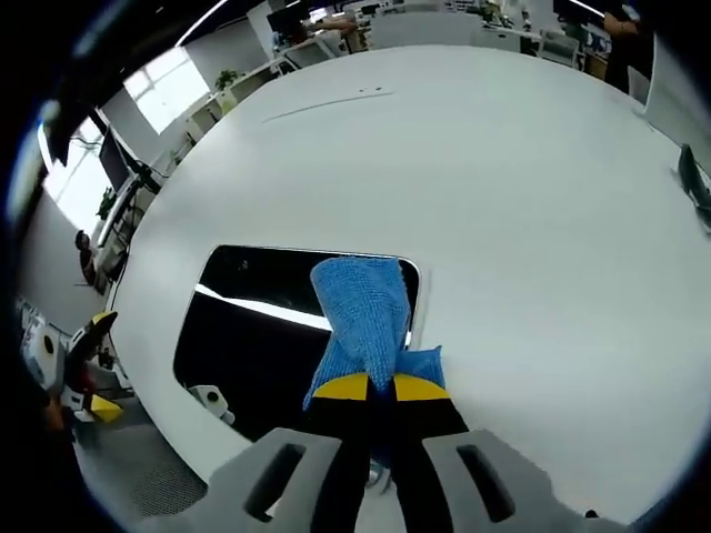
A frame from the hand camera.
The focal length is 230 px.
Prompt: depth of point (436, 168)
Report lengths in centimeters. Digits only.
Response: 20

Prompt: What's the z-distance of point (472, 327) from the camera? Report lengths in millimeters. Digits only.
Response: 134

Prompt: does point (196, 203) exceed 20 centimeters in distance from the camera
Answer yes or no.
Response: Yes

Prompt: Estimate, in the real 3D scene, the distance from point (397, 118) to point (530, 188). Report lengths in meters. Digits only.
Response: 0.19

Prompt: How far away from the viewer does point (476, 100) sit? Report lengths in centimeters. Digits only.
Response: 26

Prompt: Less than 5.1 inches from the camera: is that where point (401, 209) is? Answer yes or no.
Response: No

